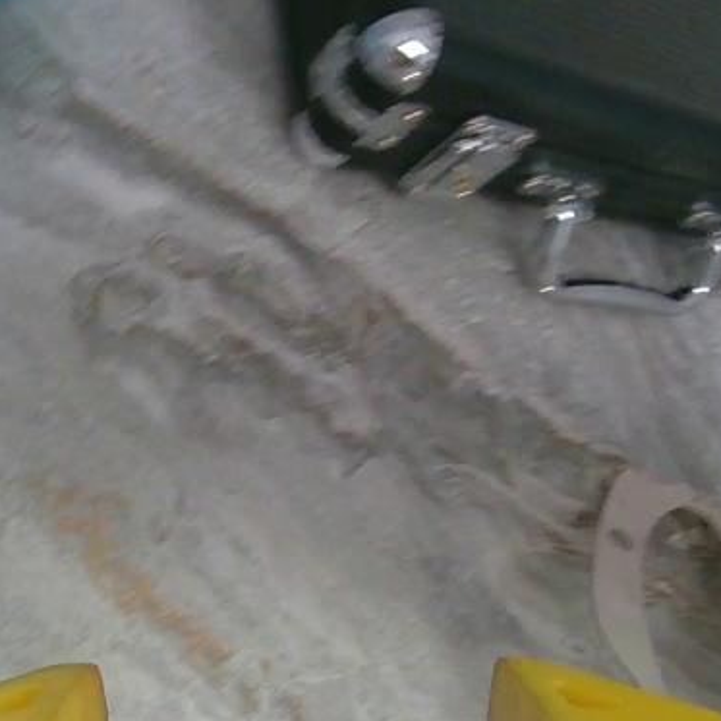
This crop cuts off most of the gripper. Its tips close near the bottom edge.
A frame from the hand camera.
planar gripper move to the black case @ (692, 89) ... right 144 millimetres and up 62 millimetres
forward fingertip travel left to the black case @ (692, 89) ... 230 millimetres
